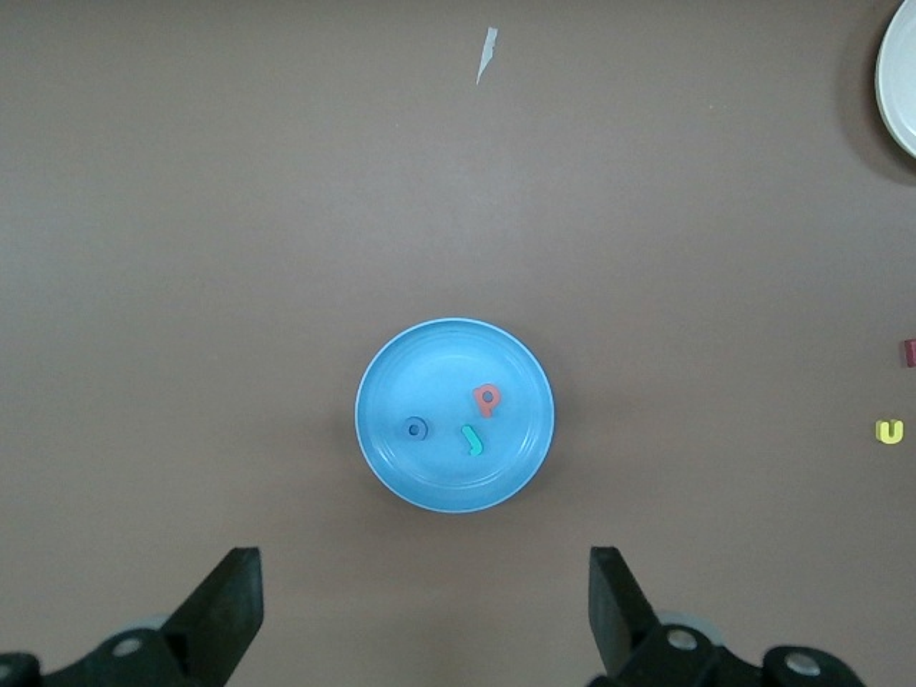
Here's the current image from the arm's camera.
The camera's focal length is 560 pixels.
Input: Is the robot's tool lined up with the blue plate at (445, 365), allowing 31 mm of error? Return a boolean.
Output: True
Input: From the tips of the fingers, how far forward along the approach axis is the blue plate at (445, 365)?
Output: 403 mm.
